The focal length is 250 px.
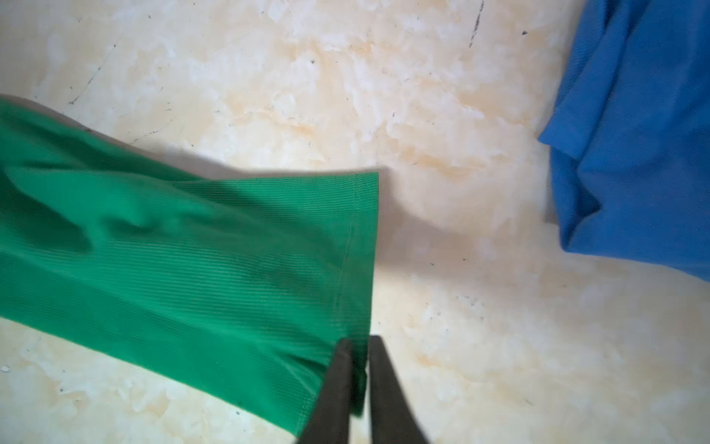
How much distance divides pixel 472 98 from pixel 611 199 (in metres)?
0.102

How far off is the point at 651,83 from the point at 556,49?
0.060m

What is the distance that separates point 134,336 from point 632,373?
0.346 m

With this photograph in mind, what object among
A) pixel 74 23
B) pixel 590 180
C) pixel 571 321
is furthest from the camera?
pixel 74 23

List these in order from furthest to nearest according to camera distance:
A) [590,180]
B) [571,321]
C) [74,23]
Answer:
[74,23] → [571,321] → [590,180]

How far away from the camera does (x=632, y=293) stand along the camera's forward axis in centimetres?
17.2

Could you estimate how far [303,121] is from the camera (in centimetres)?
18.6

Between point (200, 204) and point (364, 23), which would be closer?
point (200, 204)

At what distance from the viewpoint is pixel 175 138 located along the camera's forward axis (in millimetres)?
190

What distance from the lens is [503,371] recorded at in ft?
0.569

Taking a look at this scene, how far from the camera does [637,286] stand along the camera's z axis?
0.564 feet

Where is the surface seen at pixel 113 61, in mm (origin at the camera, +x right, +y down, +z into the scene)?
(-192, -114, 194)

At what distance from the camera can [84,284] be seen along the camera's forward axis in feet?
0.577

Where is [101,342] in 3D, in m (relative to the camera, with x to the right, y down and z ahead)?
(-0.184, 0.084, 0.177)

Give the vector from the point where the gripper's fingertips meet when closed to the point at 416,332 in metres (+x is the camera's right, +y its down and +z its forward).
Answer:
(0.042, 0.027, 0.083)

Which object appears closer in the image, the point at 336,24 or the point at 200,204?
the point at 200,204

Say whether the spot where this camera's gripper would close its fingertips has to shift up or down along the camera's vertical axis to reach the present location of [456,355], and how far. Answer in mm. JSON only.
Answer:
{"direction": "down", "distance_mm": 41}

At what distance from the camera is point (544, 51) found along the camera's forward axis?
18.1 cm

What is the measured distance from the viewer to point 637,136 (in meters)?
0.152

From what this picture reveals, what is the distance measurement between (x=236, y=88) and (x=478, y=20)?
7.37 inches

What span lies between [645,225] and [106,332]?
0.346 metres

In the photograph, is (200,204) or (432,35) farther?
(432,35)

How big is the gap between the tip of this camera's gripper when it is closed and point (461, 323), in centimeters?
11.2

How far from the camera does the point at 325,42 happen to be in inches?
7.40

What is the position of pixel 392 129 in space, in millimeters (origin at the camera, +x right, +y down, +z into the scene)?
(25, -60, 183)

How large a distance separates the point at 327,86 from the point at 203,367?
208mm

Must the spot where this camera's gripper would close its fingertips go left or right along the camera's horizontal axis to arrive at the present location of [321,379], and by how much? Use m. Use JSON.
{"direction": "left", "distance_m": 0.021}
